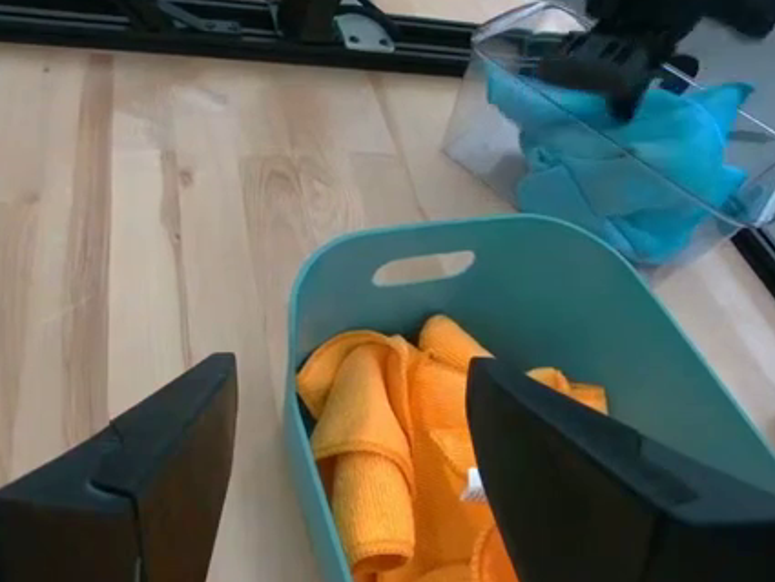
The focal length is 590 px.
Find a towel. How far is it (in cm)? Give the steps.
Position in the image: (633, 177)
Edges: (527, 160), (745, 178)
Apparent size = √((745 − 527)² + (178 − 160)²) = 219 px
Actual size ≈ 15.5 cm
Depth = focal length × actual size ÷ apparent size = 590 × 15.5 ÷ 219 = 41.8 cm
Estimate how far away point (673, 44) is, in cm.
37.3
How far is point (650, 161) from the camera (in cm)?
41.3
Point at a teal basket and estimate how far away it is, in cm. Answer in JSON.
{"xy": [551, 301], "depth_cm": 32.8}
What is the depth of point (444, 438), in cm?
26.8
